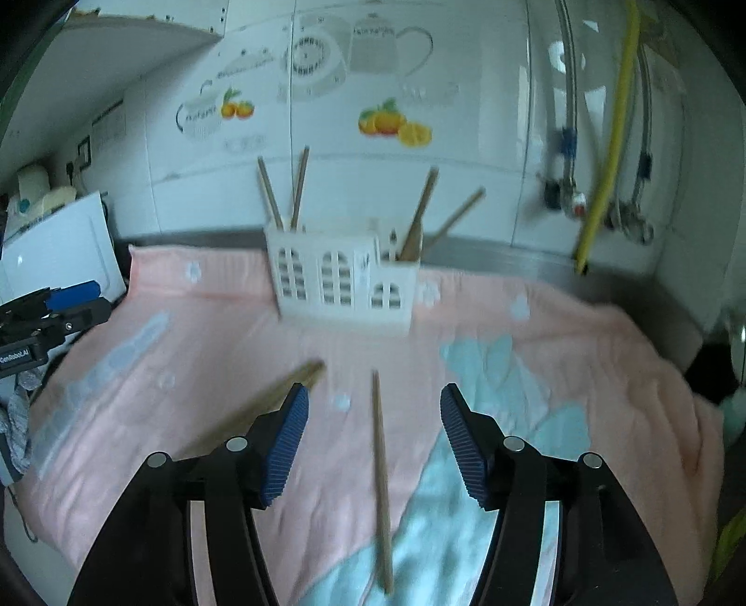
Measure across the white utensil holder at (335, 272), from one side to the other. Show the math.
Actual size ≈ 14.3 cm
Edge pixels: (341, 219), (343, 326)
Size in pixels = √((343 − 341)² + (326 − 219)²) = 107 px
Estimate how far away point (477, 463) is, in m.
0.072
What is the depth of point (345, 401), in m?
0.297
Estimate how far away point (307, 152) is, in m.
0.355
